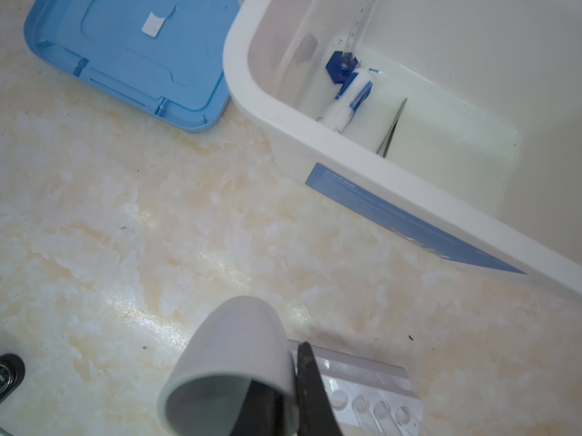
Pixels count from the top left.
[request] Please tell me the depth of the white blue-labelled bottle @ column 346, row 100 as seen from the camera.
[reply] about 27.7 centimetres
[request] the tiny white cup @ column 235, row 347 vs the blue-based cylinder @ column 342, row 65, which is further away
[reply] the blue-based cylinder
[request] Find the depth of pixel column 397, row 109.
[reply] about 31.3 centimetres
